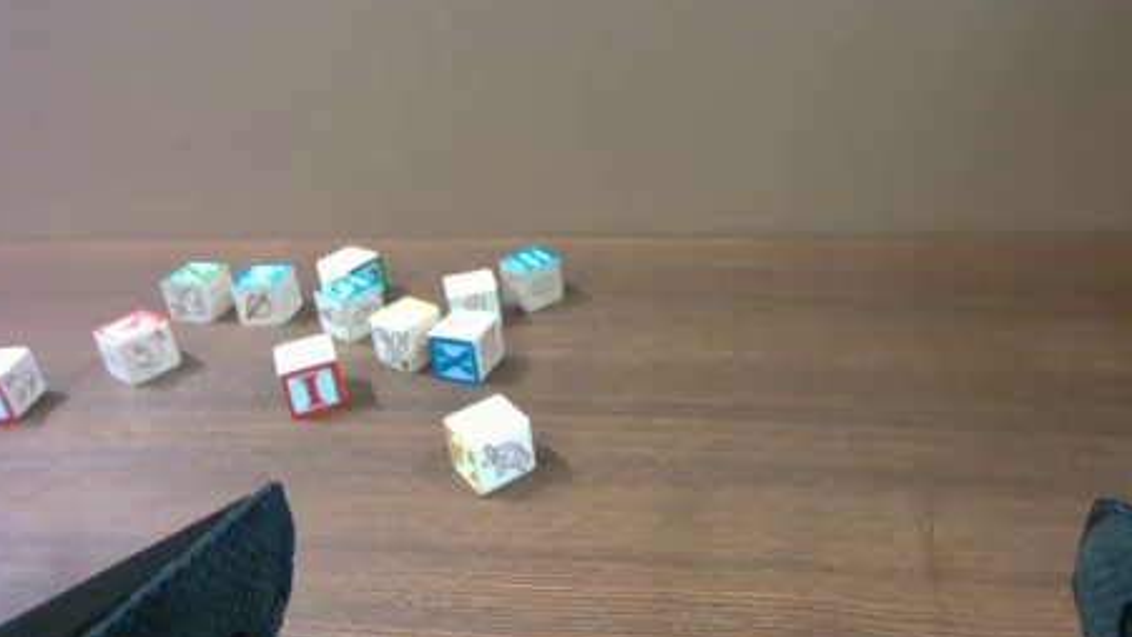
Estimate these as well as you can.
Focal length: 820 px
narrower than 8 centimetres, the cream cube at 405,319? Yep
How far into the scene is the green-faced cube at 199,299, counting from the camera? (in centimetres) 53.3
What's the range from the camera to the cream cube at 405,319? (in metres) 0.472
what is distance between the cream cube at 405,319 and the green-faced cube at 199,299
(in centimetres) 16.9
